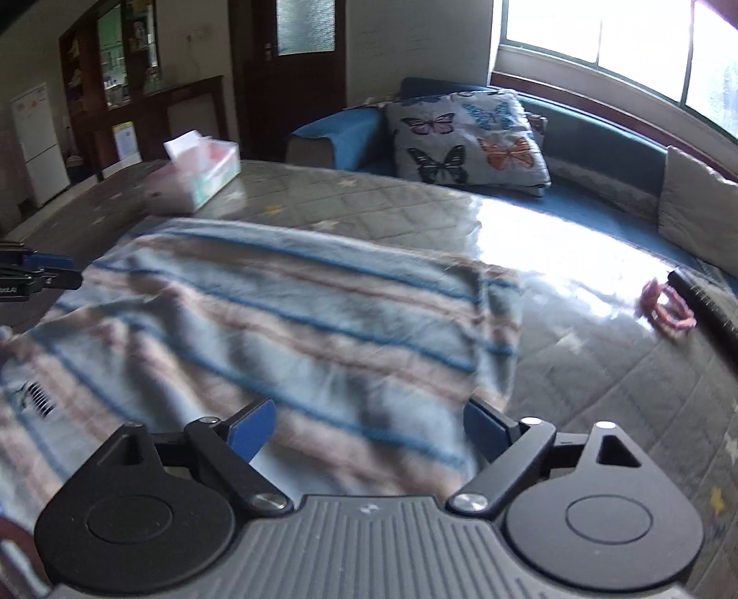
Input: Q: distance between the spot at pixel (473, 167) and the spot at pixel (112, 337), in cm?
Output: They're about 127.7 cm apart.
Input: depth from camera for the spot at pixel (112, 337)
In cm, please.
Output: 22.6 cm, roughly.
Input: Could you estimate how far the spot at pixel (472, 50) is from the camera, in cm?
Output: 127.1 cm, roughly.
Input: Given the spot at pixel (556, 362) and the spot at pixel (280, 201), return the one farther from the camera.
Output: Looks like the spot at pixel (280, 201).
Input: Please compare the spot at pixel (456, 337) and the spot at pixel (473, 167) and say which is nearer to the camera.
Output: The spot at pixel (456, 337) is the nearer one.
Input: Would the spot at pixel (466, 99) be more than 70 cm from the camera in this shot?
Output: Yep
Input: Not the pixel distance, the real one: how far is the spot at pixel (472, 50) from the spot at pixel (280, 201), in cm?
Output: About 162.5 cm.
